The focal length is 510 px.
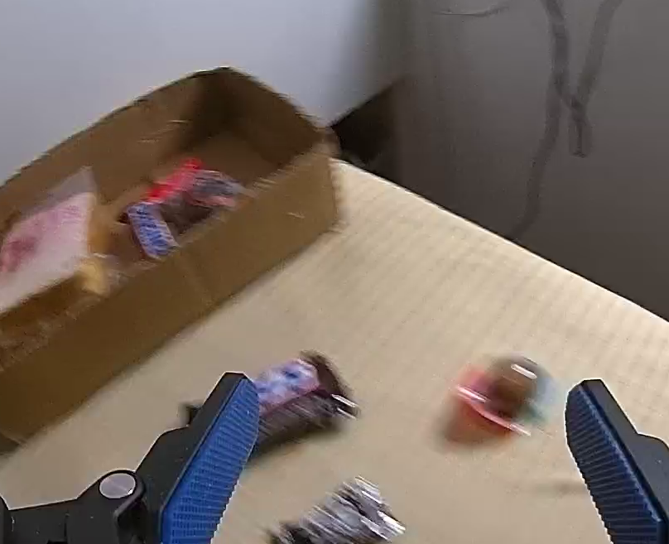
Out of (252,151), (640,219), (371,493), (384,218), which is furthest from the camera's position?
(640,219)

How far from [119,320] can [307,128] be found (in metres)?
0.152

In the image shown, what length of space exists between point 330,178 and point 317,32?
33.6 cm

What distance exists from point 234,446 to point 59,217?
25.7 cm

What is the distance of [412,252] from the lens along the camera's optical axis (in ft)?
0.964

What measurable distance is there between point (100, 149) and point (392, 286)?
9.53 inches

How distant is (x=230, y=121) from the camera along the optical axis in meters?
0.396

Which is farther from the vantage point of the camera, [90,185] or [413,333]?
[90,185]

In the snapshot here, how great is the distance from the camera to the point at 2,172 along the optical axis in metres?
0.357

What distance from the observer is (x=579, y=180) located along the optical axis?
22.38 inches

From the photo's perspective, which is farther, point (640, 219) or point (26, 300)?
point (640, 219)

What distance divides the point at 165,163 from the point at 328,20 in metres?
0.283

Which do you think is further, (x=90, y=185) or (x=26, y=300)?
(x=90, y=185)

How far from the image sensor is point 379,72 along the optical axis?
25.38 inches

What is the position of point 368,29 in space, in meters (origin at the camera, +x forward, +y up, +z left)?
(0.588, 0.303, -0.035)

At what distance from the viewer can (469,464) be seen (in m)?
0.211

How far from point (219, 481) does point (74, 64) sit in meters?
0.396

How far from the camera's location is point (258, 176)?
354 mm

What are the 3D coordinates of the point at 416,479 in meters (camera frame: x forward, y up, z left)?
(0.211, -0.092, -0.034)

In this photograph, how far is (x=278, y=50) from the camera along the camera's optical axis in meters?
0.513

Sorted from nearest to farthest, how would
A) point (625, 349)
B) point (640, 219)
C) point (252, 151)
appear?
point (625, 349), point (252, 151), point (640, 219)

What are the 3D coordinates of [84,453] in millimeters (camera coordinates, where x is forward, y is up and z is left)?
(240, -97, 138)

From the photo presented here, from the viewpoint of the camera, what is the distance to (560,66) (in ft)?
1.621
